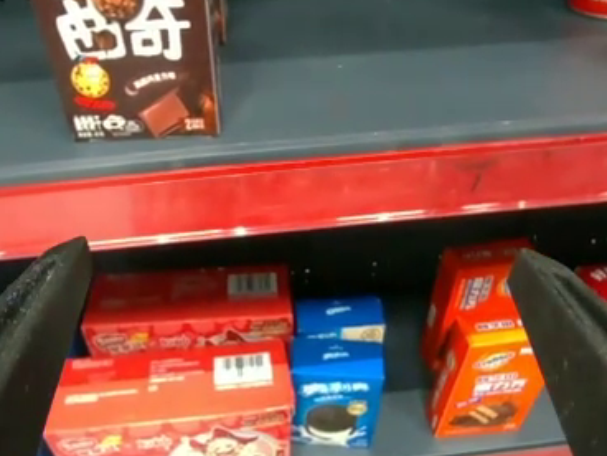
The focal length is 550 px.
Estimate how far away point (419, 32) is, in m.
0.44
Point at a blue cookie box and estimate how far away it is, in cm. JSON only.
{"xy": [335, 394], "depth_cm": 57.5}
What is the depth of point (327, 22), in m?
0.46
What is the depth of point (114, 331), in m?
0.60
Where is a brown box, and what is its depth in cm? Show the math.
Pixel: (134, 55)
Endpoints: (53, 64), (216, 64)
Apparent size = 216 − 53 = 163 px
Real size ≈ 8.7 cm
Depth = focal length × real size ÷ apparent size = 550 × 8.7 ÷ 163 = 29.4 cm
